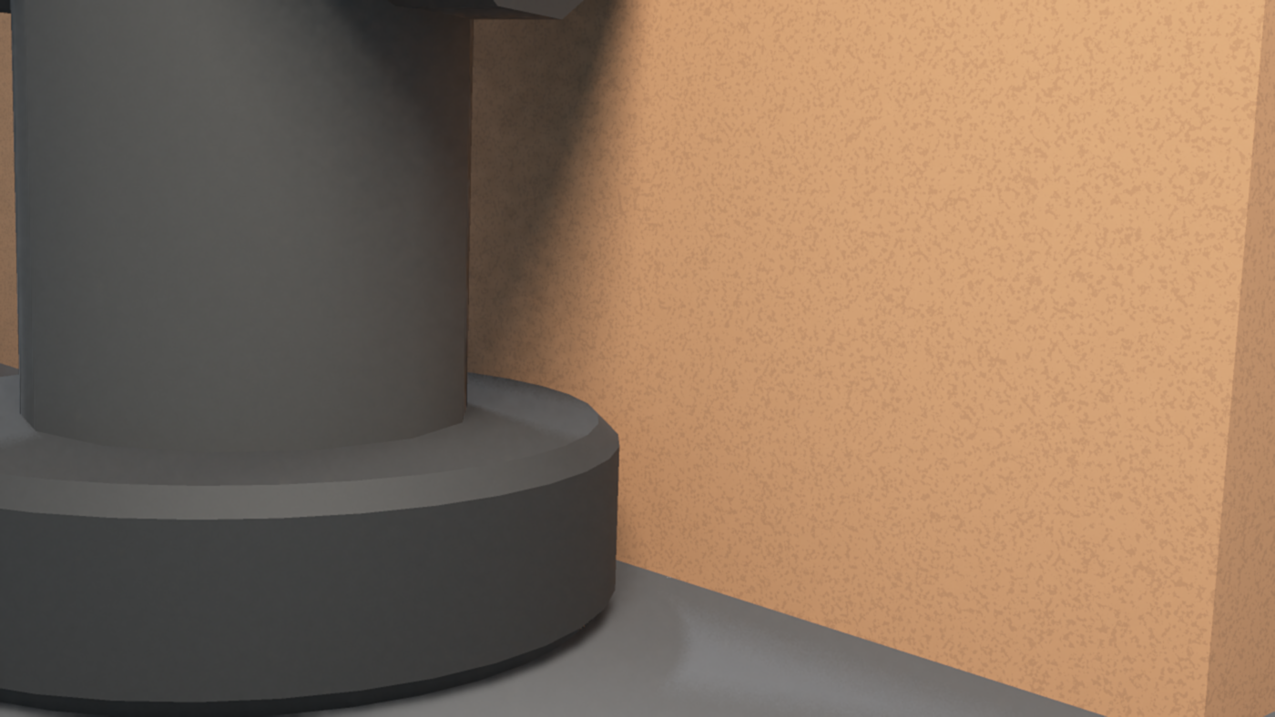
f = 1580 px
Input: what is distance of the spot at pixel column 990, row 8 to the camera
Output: 0.252 metres
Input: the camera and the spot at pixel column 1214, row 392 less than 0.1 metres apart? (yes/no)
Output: no
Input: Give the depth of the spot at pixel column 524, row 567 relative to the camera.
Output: 0.252 metres
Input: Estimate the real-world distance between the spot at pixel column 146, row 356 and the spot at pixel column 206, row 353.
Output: 0.010 metres
